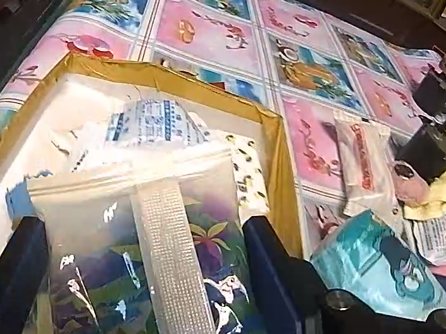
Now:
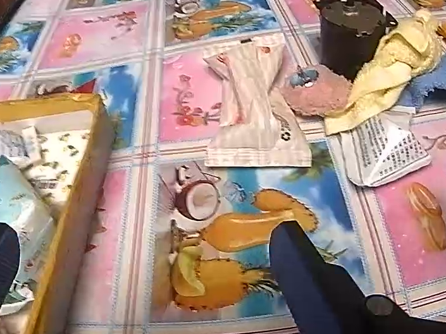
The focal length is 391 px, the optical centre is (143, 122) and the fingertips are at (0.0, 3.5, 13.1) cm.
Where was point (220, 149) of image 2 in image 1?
[357, 205]
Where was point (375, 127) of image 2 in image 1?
[439, 226]
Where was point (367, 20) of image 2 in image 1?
out of view
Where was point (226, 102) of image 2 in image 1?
[347, 164]
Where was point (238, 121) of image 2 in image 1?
[366, 187]
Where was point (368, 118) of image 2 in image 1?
[434, 218]
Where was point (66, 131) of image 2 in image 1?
[229, 131]
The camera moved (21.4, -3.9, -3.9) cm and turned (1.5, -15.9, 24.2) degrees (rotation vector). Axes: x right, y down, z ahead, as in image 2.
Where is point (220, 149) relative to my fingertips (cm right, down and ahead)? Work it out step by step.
Match in image 1: (357, 205)
Lens distortion: too large to triangulate
Estimated depth ≈ 26.7 cm
Right of the camera = (x - centre x) × depth / focal length = (220 - 143) × 26.7 / 391 = 5.3 cm
Down from the camera = (y - centre y) × depth / focal length = (149 - 122) × 26.7 / 391 = 1.8 cm
From the fingertips = (right, down, depth) - fingertips = (5.3, 1.8, 26.7) - (0.0, 3.5, 13.1) = (5.3, -1.7, 13.6) cm
Between the fingers? no
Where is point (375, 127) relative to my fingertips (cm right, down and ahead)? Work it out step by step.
Match in image 1: (439, 226)
Lens distortion: too large to triangulate
Estimated depth ≈ 23.5 cm
Right of the camera ≈ 16.0 cm
Down from the camera ≈ 0.4 cm
From the fingertips = (right, down, depth) - fingertips = (16.0, 0.4, 23.5) - (0.0, 3.5, 13.1) = (16.0, -3.1, 10.4) cm
Between the fingers? no
